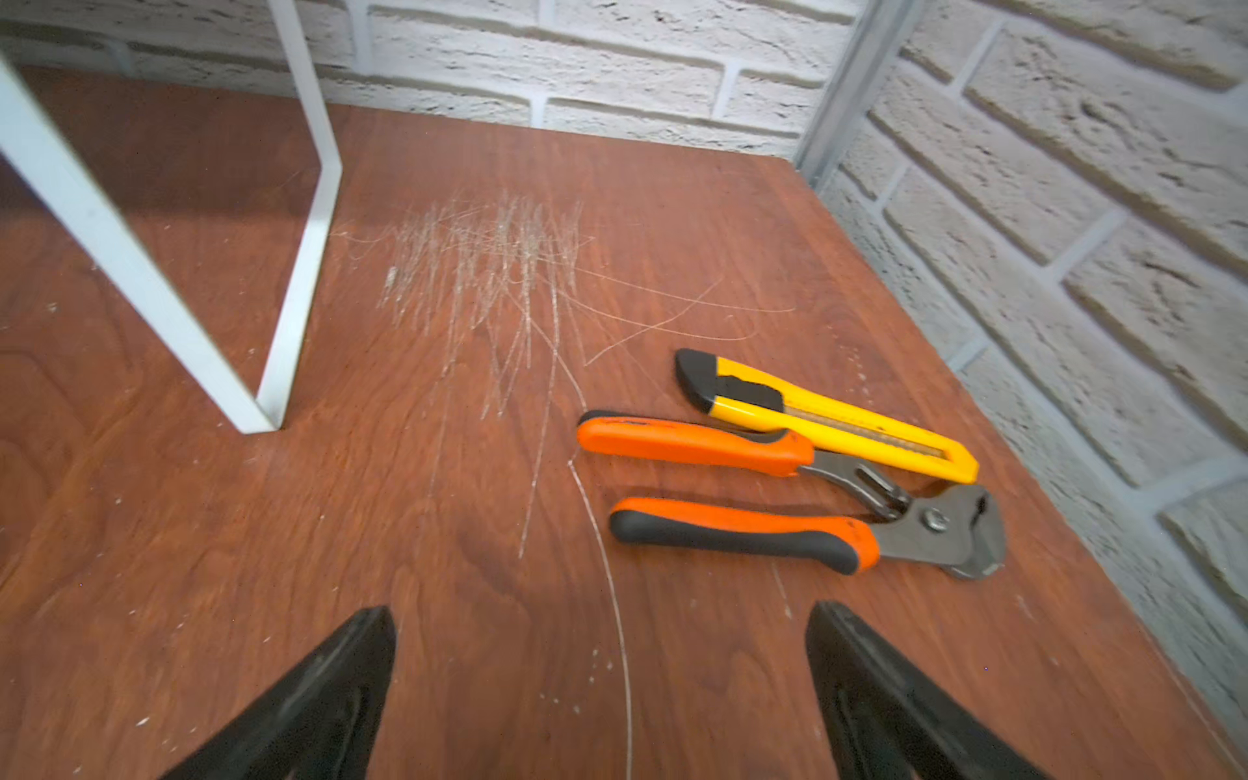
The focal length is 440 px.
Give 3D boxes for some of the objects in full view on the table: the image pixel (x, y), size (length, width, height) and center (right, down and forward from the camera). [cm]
- orange pliers: [959, 530], [20.8, 5.1, 2.3], [8.2, 4.7, 19.6] cm

